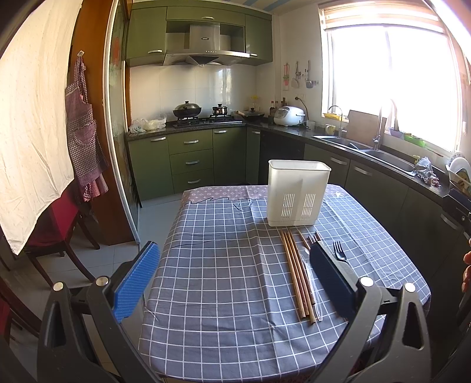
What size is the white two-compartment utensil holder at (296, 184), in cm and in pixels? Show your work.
Actual size: about 16.3 cm
Opposite edges: (297, 225), (299, 160)
Size in pixels = sqrt((299 - 297)^2 + (225 - 160)^2) = 65 px
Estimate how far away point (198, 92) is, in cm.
200.9
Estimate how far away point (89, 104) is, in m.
0.774
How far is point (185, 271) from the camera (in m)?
0.321
